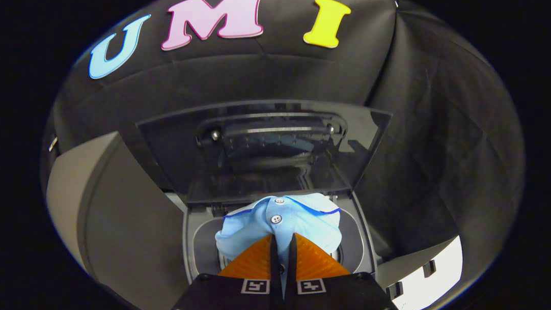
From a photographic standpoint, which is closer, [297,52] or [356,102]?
[297,52]

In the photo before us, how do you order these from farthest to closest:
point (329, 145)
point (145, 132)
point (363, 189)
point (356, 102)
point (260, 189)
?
1. point (363, 189)
2. point (356, 102)
3. point (260, 189)
4. point (329, 145)
5. point (145, 132)

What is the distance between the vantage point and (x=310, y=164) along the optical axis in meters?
0.266

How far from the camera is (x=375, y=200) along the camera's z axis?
83.9 centimetres

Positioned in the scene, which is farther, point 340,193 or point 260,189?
point 340,193

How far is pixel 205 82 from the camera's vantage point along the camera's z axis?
1.794 ft

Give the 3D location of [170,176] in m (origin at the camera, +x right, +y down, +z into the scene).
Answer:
(-0.175, 0.037, 0.235)

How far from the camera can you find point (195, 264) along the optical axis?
20.8 cm

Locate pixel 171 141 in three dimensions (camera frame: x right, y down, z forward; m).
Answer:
(-0.138, -0.024, 0.190)

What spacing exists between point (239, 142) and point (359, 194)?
0.995 metres

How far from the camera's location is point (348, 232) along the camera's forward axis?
0.303 m

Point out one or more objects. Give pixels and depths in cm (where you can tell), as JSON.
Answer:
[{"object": "grey panel", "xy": [109, 223]}, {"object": "washing machine", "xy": [200, 243], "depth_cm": 25.1}, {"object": "light blue shirt", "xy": [282, 222]}]

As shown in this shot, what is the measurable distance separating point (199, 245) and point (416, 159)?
86.4 cm

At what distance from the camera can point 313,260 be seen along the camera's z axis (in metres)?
0.087

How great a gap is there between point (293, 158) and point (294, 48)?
541 mm

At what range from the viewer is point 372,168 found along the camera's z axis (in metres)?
0.831

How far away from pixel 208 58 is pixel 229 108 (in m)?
0.496

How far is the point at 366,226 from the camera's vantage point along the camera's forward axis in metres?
0.287
